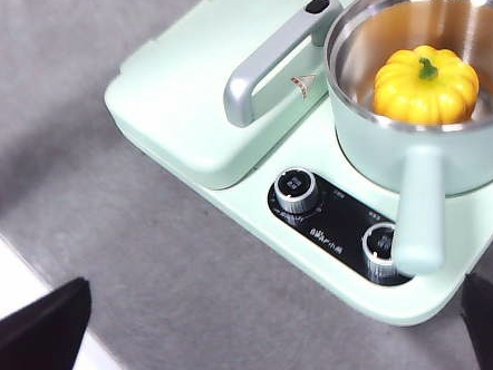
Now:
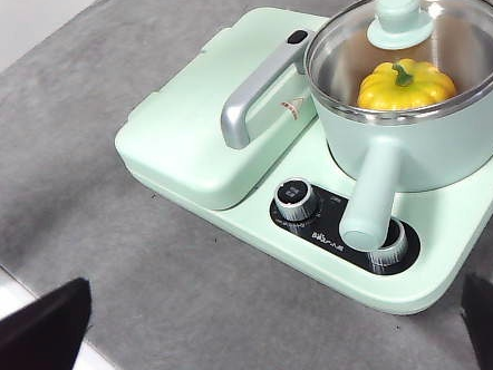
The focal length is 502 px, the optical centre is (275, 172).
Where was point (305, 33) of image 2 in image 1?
[326, 2]
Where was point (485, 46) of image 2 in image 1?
out of view
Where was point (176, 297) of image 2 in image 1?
[161, 269]
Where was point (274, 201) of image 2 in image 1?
[274, 187]
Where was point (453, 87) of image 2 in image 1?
[482, 88]
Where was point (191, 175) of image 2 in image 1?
[187, 150]
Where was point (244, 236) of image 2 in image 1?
[239, 220]
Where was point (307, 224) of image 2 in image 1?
[306, 218]
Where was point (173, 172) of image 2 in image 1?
[168, 143]
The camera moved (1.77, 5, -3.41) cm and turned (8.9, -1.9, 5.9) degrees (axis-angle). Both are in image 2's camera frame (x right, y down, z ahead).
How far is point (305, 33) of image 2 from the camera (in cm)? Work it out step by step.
In image 1: (326, 2)
Lens distortion: small
Corrected for the turn = (326, 2) rotated by (-8.9, 1.9, -5.9) degrees = (327, 80)
Disparity in y = 80 - 33 = 47 px
Pixels from centre = 80 - 172 = -92 px
Depth = (focal length * move down - pixels from centre * move ahead) / disparity = (502 * 5 - (-92) * (-3.41)) / 47 = (2510 - 313.72) / 47 = 2196.28 / 47 = 46.7 cm
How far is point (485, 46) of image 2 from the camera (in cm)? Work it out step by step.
In image 1: out of view, so can't triangulate
Depth by eye ~ 39.4 cm
